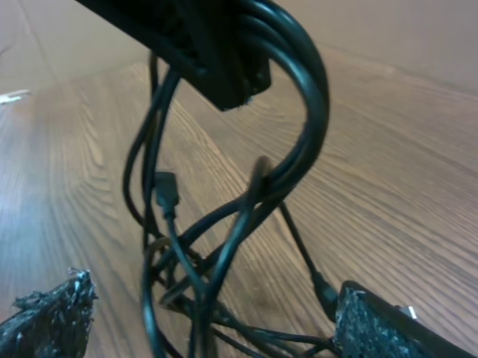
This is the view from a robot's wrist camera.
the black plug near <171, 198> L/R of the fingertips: Left.
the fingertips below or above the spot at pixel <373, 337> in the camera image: Above.
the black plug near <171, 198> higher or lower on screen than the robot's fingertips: Higher.
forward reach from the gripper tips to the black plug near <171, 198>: 75 millimeters.
